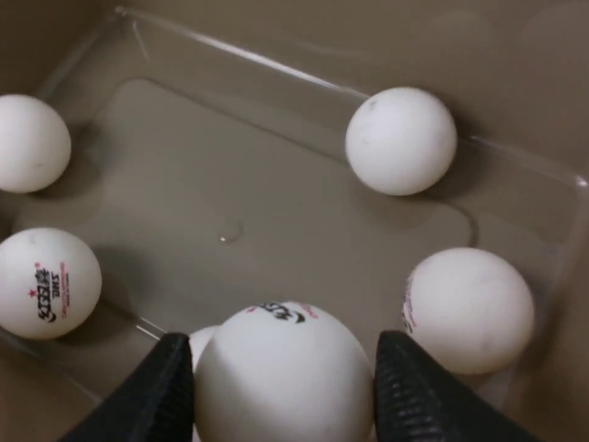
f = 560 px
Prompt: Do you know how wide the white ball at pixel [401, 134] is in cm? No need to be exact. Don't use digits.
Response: four centimetres

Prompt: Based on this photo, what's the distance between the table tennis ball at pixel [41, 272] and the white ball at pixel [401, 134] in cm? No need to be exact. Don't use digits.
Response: thirteen centimetres

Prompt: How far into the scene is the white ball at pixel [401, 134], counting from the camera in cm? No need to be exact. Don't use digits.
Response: twenty centimetres

